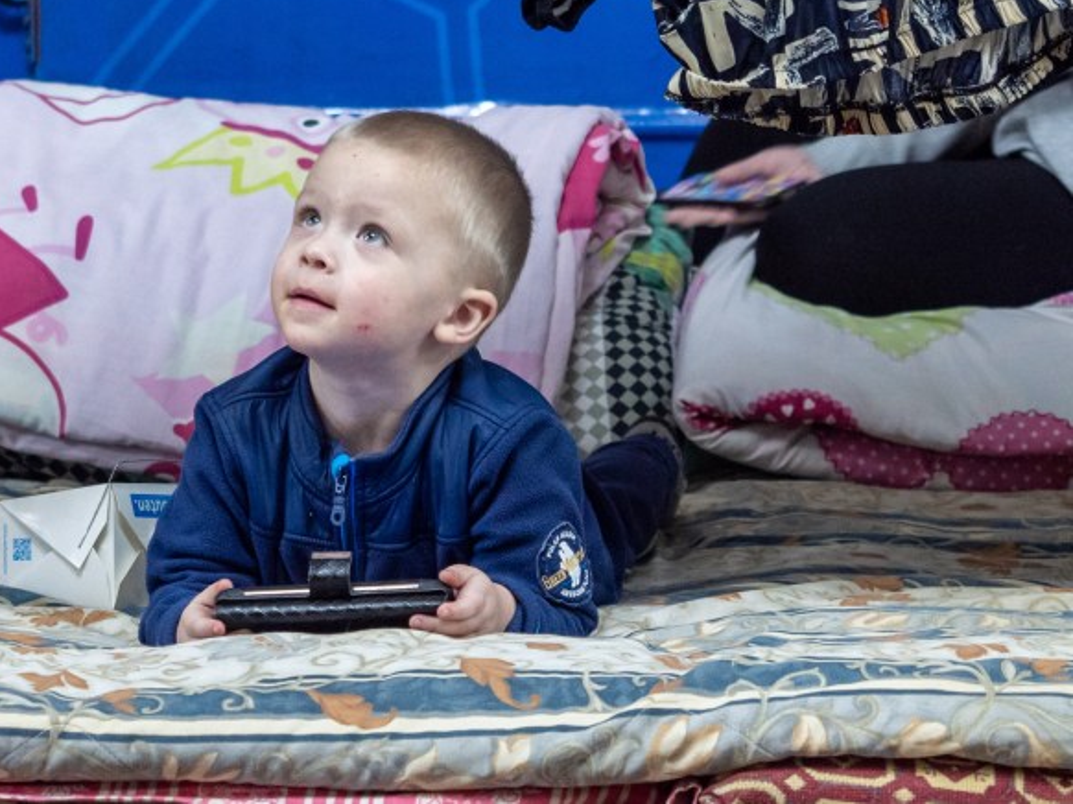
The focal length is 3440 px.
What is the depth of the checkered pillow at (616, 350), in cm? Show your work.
Opposite edges: (618, 268), (612, 442)
Real size ≈ 14.3 cm
Size in pixels = sqrt((618 - 612)^2 + (442 - 268)^2) = 174 px
Depth = focal length * real size / size in pixels = 3440 * 14.3 / 174 = 282.7 cm
